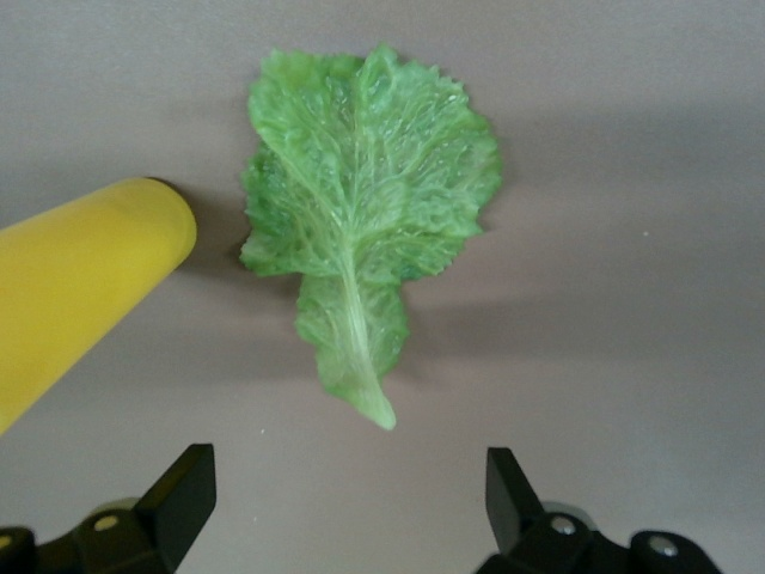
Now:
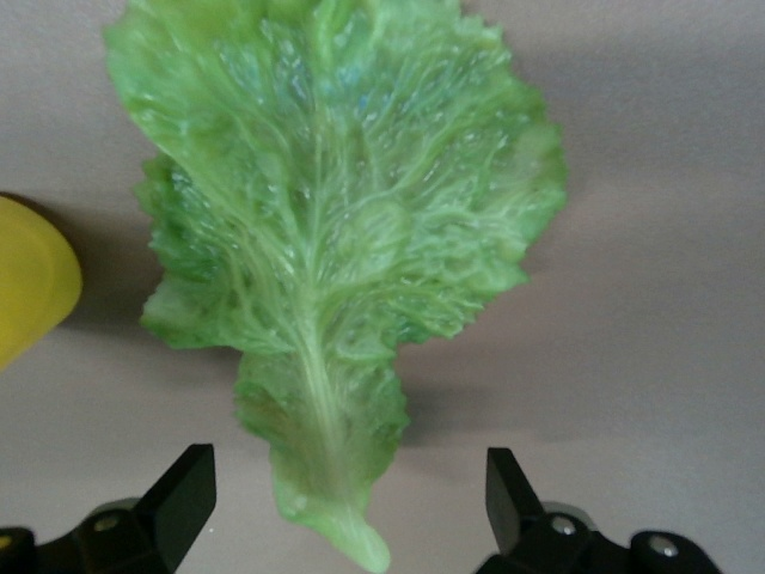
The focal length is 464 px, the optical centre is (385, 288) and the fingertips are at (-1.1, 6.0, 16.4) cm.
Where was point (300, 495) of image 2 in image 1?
[337, 373]
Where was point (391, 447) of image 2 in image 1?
[397, 348]
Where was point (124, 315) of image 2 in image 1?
[220, 261]
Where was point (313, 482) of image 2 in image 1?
[346, 364]
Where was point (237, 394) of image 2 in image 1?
[298, 307]
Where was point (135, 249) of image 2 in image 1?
[233, 216]
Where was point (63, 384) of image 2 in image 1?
[172, 313]
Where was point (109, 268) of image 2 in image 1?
[214, 228]
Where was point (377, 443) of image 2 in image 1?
[387, 344]
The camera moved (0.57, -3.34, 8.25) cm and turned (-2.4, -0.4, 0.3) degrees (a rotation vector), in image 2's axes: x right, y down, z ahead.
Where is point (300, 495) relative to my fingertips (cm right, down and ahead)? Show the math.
Match in image 1: (337, 373)
Lens distortion: small
Corrected for the turn = (337, 373) rotated by (2.4, 0.4, -0.3) degrees = (341, 353)
Shift in y = 353 - 495 = -142 px
Pixels from centre = 353 - 288 = 65 px
Depth = (focal length · move down - pixels from centre · move ahead) / shift = (464 · (-3.34) - 65 · 8.25) / (-142) = (-1549.76 - 536.25) / (-142) = -2086.01 / (-142) = 14.7 cm
Right of the camera = (x - centre x) · depth / focal length = (300 - 385) · 14.7 / 464 = -2.7 cm
Down from the camera = (y - centre y) · depth / focal length = (495 - 288) · 14.7 / 464 = 6.6 cm
From the fingertips = (right, down, depth) - fingertips = (-2.7, 6.6, 14.7) - (-1.1, 6.0, 16.4) = (-1.6, 0.6, -1.7) cm
Is that point where the fingertips would close? yes
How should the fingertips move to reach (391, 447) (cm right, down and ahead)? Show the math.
Match in image 1: (397, 348)
Lens distortion: small
Corrected for the turn = (397, 348) rotated by (2.4, 0.4, -0.3) degrees = (400, 328)
Shift in y = 328 - 447 = -119 px
Pixels from centre = 328 - 288 = 40 px
Depth = (focal length · move down - pixels from centre · move ahead) / shift = (464 · (-3.34) - 40 · 8.25) / (-119) = (-1549.76 - 330) / (-119) = -1879.76 / (-119) = 15.8 cm
Right of the camera = (x - centre x) · depth / focal length = (391 - 385) · 15.8 / 464 = 0.2 cm
Down from the camera = (y - centre y) · depth / focal length = (447 - 288) · 15.8 / 464 = 5.4 cm
From the fingertips = (right, down, depth) - fingertips = (0.2, 5.4, 15.8) - (-1.1, 6.0, 16.4) = (1.3, -0.6, -0.6) cm
Is that point where the fingertips would close? yes
